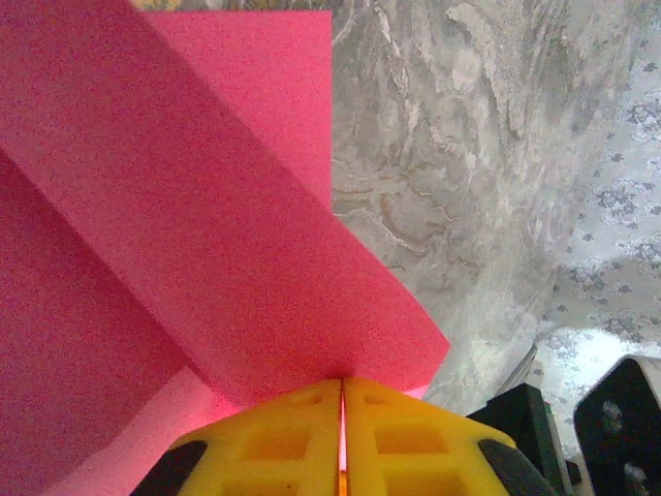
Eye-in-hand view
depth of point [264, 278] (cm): 7.1
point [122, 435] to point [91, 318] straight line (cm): 2.7
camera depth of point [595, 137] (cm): 42.1
